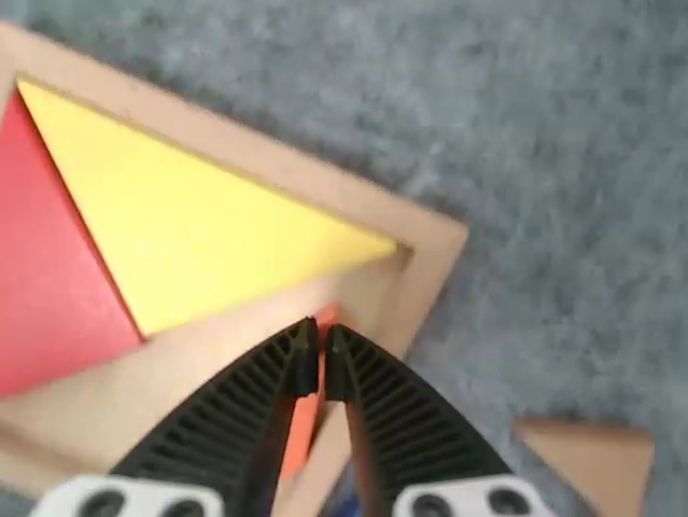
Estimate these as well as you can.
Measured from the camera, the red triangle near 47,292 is 4.9in away.
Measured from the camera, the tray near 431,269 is 4.7in away.
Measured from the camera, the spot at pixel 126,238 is 4.7in away.
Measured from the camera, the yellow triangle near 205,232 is 4.7in away.
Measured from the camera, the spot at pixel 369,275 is 5.0in away.
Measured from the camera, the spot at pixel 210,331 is 5.3in away.
